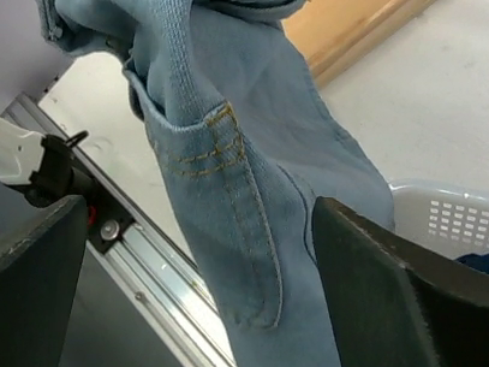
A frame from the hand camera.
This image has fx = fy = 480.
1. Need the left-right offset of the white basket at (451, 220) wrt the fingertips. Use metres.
Right by 0.234 m.
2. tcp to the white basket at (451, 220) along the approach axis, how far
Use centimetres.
13.9 cm.
